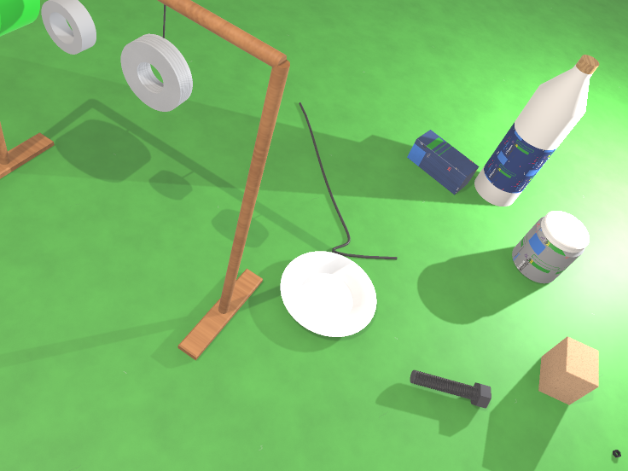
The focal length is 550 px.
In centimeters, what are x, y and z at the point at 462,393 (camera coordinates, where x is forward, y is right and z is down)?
(78.0, 21.1, 22.4)

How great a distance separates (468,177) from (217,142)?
479 millimetres

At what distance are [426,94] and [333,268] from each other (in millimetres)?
583

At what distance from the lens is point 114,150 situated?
922 millimetres

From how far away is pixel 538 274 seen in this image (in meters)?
0.953

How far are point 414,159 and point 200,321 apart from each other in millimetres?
557

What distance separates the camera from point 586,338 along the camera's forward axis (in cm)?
92.6

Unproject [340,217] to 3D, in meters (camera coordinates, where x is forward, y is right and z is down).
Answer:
(0.950, 0.047, -0.032)

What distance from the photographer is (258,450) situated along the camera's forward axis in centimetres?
68.4

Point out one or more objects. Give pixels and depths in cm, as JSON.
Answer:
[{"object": "bolt", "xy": [454, 387], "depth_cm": 78.0}, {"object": "jar", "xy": [550, 247], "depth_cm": 90.9}]

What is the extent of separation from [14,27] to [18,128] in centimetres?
37.6

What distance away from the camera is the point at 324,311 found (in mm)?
825

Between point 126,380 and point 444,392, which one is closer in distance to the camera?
point 126,380

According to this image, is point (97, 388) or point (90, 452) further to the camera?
point (97, 388)

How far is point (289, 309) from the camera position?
0.799 metres

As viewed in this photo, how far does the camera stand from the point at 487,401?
0.776 metres

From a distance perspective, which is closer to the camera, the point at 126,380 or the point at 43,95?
the point at 126,380

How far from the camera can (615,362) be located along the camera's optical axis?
0.910m
